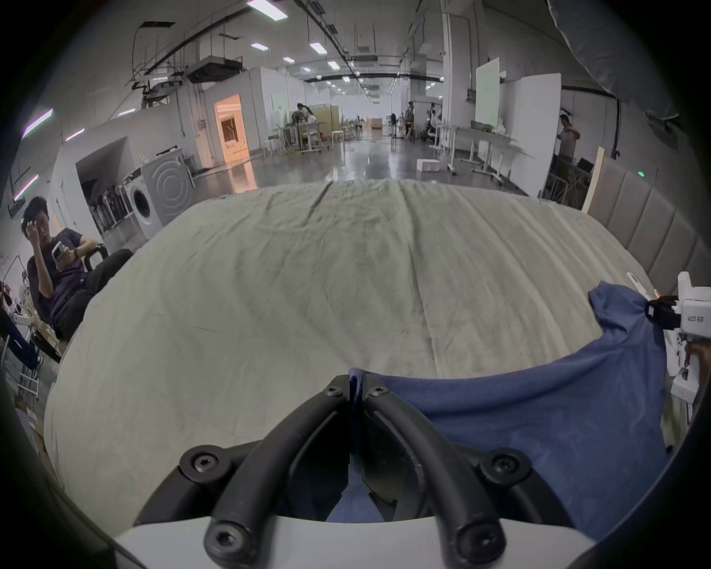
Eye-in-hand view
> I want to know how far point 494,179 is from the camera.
Around 100.5 in.
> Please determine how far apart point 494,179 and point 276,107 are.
Around 250.1 in.
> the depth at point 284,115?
Around 199.2 in.
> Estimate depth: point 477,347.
Around 8.5 in.
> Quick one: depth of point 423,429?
Around 2.3 in.
